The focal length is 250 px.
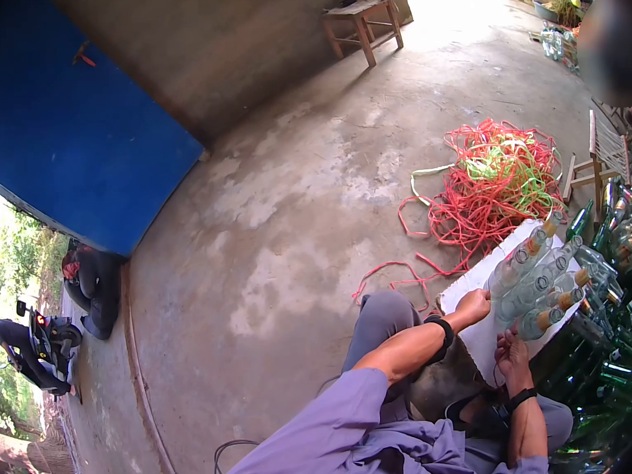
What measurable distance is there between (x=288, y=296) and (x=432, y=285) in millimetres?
581

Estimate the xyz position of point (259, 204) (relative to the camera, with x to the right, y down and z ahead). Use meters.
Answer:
(-0.304, -0.172, 1.328)

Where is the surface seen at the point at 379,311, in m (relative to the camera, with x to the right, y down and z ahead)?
(0.113, 0.134, 0.430)

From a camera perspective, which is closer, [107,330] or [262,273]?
[262,273]

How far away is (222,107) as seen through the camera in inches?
67.57

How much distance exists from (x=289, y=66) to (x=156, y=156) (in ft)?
4.00

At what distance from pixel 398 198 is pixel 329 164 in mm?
429

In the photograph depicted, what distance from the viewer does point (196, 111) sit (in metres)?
1.66

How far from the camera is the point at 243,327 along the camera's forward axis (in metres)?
1.06

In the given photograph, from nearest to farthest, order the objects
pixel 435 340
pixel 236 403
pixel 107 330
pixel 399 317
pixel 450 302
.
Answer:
pixel 435 340
pixel 399 317
pixel 450 302
pixel 236 403
pixel 107 330

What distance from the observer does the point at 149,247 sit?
162.1cm

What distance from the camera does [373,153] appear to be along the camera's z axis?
1184 mm

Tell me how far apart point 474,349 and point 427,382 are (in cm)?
27.5

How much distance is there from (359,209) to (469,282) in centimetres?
58.6

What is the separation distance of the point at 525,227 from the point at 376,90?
1.24m

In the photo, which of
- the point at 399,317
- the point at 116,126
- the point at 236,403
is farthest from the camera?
the point at 116,126

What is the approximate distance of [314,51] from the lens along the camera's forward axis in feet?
5.24

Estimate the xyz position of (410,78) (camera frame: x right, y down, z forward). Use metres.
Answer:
(0.621, -1.018, 1.322)

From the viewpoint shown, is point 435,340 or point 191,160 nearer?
point 435,340

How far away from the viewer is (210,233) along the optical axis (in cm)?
138.6

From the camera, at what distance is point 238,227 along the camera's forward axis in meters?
1.32

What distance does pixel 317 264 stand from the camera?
1047mm

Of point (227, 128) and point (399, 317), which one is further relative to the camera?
point (227, 128)
